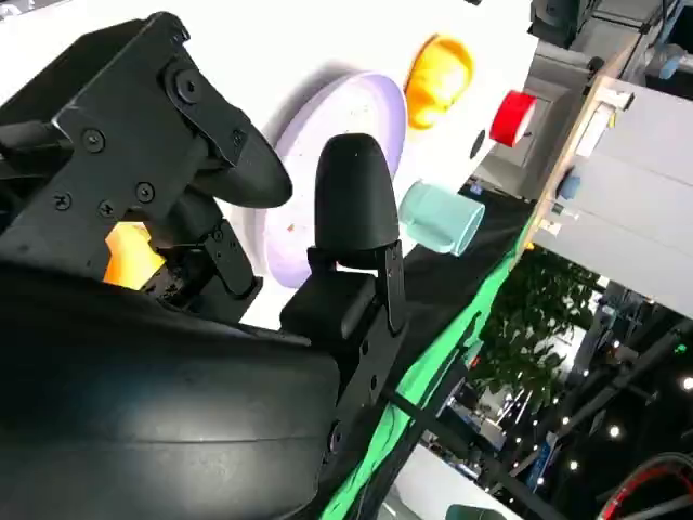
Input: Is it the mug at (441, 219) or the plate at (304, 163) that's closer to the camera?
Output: It's the plate.
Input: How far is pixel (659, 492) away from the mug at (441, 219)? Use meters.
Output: Approximately 5.373 m.
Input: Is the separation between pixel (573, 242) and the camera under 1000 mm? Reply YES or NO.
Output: NO
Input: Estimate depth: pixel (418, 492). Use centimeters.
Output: About 198.0 cm.
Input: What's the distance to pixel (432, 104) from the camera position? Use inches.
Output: Maybe 16.5 in.
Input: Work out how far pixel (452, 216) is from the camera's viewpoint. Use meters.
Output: Estimated at 0.558 m.
